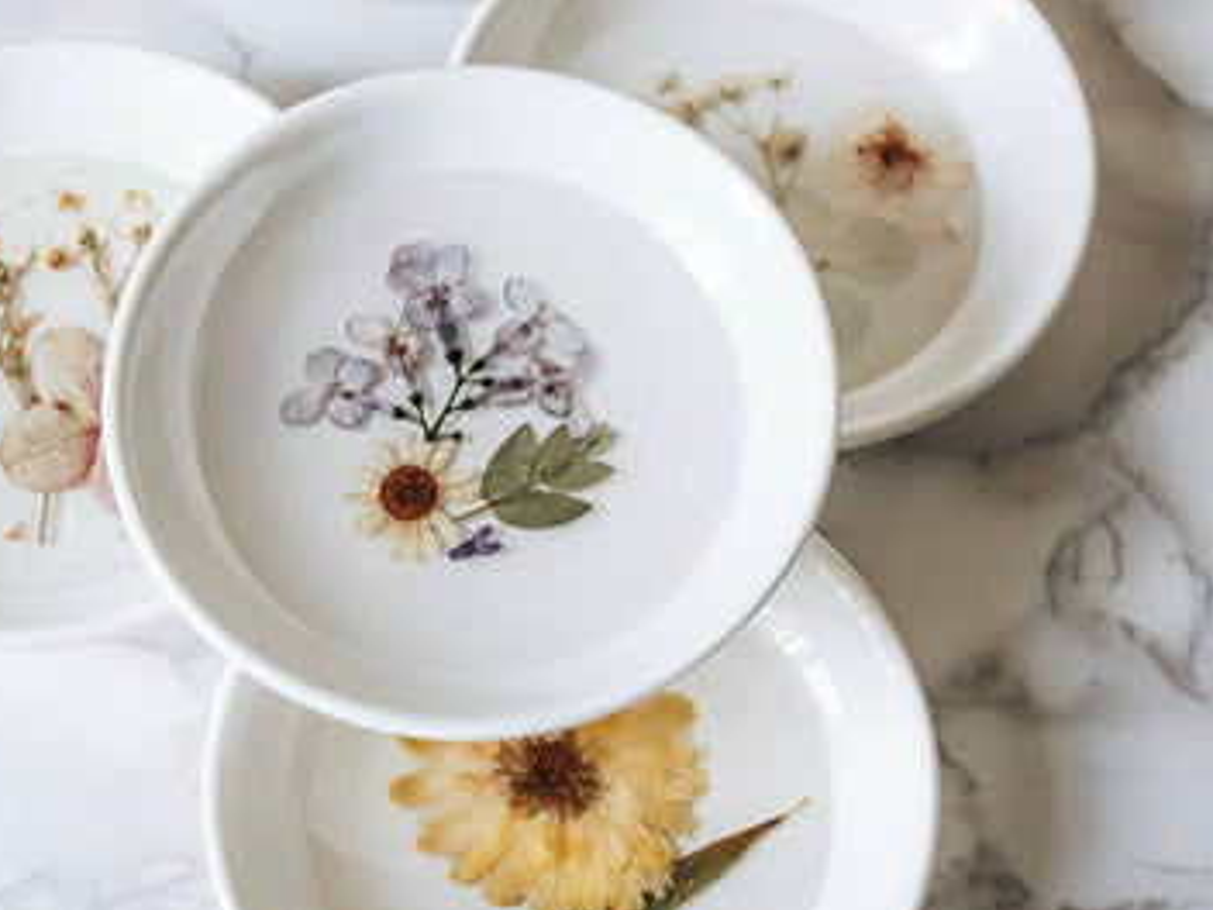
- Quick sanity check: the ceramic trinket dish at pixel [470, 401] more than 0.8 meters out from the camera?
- nope
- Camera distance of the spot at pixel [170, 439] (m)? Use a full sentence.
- The distance from the camera to the spot at pixel [170, 439] is 0.46 meters.
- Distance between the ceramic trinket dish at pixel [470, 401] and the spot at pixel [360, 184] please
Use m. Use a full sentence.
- The actual distance between the ceramic trinket dish at pixel [470, 401] and the spot at pixel [360, 184] is close to 0.03 meters.
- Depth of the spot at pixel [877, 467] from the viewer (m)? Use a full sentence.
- Along the camera's viewing axis, the spot at pixel [877, 467] is 0.52 meters out.
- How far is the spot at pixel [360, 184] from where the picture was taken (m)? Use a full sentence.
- The depth of the spot at pixel [360, 184] is 0.47 meters.
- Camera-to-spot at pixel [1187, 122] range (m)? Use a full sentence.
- Looking through the camera, the spot at pixel [1187, 122] is about 0.53 meters away.
